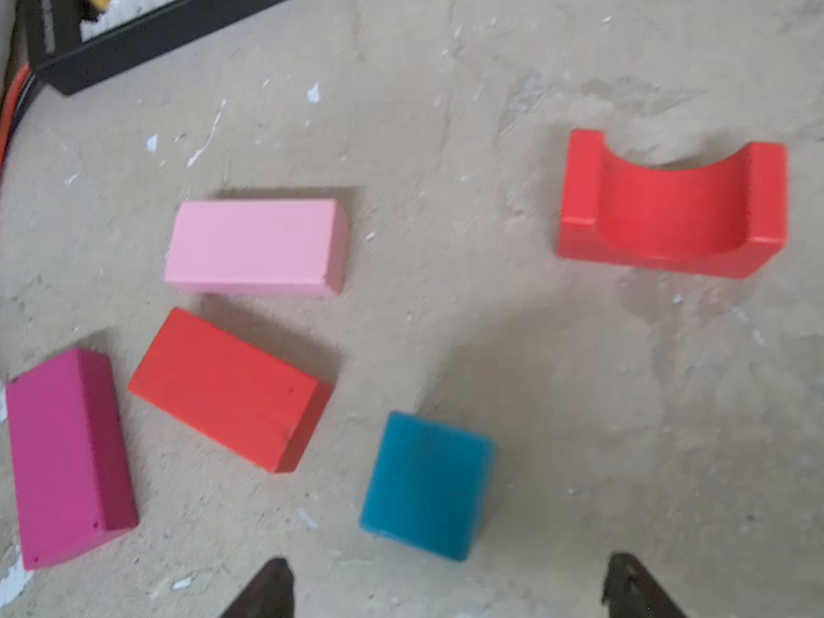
**Which vertical edge of the picture, left or right, is furthest from the red bar at (x=228, y=388)?**
right

**Relative to the pale pink bar at (x=256, y=246), is steering to the left a move toward or away from it?**
toward

**To back away from the red bar at (x=228, y=388), should the gripper move toward the left or right side of the image?**
right

**Scanning the photo from the right edge inward, does the red arch show up later than the pale pink bar at (x=256, y=246)?**
no

